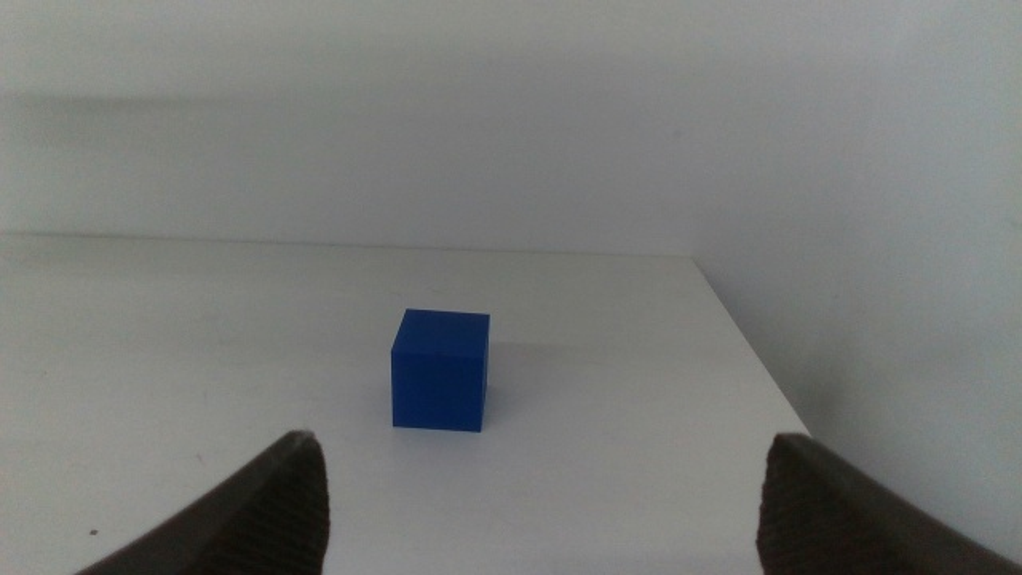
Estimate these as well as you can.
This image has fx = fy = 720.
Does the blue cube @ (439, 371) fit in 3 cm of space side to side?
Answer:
no
